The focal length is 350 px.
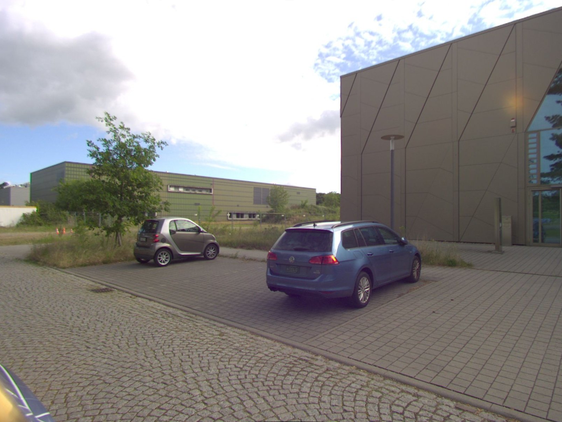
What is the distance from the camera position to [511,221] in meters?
14.8

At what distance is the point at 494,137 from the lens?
628 inches

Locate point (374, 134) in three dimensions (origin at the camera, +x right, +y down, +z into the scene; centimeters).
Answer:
(546, -429, 2017)

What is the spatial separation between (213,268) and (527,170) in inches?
550

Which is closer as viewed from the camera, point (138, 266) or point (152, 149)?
point (138, 266)

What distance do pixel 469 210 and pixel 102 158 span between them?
16500 millimetres

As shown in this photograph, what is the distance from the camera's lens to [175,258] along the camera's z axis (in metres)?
11.7

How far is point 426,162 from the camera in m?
18.1

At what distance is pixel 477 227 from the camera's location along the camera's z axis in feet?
53.6

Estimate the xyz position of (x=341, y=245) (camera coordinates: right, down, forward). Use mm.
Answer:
(1020, 565, 5823)

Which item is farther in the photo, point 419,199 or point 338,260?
point 419,199

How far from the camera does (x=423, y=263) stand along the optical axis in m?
8.38

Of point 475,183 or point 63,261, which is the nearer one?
point 63,261

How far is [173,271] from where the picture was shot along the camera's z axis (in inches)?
415

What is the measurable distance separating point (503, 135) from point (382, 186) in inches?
249

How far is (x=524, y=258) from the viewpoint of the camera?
11390 millimetres

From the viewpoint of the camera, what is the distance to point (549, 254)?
12296mm

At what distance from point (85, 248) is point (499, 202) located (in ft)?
51.2

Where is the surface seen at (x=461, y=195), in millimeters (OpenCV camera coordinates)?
(8838, -724, 16889)

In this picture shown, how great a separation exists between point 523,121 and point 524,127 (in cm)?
29

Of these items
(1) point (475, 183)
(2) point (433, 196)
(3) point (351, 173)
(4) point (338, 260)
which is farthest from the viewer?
(3) point (351, 173)

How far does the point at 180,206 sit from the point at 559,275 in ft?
233

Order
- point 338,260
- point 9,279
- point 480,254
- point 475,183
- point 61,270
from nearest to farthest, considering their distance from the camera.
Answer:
point 338,260, point 9,279, point 61,270, point 480,254, point 475,183
